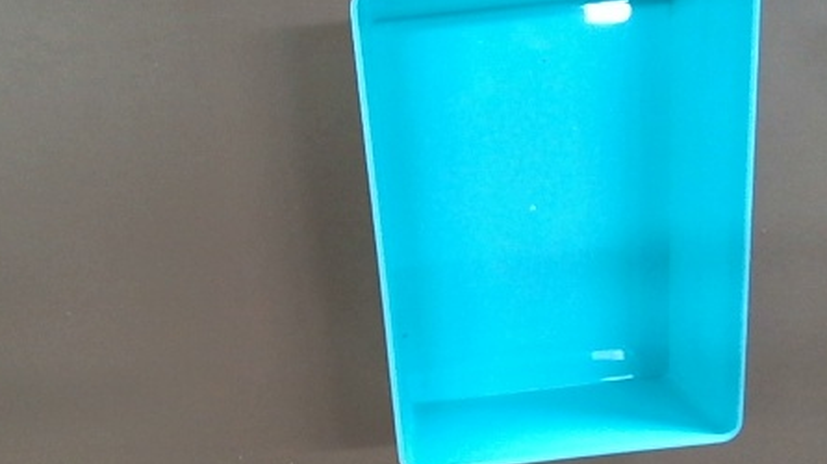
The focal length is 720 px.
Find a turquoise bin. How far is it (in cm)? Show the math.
Position in the image: (560, 108)
Edges: (376, 229), (752, 190)
Size in pixels = sqrt((752 - 376)**2 + (229 - 190)**2) = 378 px
Physical size ~ 25.9 cm
Distance = focal length * physical size / size in pixels = 720 * 25.9 / 378 = 49.3 cm
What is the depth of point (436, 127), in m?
0.533
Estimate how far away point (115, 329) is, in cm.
56.9
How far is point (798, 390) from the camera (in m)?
0.598
